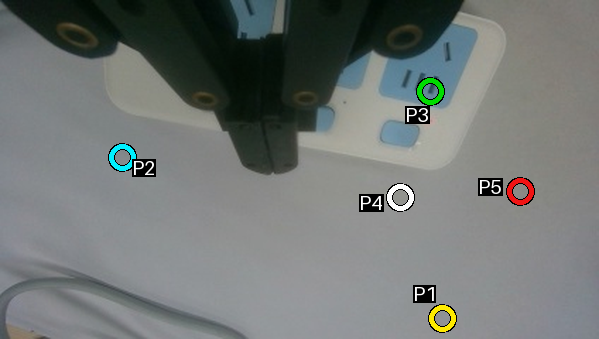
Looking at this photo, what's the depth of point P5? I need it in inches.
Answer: 7.6 inches.
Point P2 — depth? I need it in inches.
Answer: 7.0 inches.
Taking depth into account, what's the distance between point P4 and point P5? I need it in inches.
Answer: 3.0 inches.
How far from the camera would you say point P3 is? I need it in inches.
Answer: 5.3 inches.
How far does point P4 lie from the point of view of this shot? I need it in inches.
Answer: 7.6 inches.
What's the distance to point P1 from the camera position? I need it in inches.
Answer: 9.4 inches.
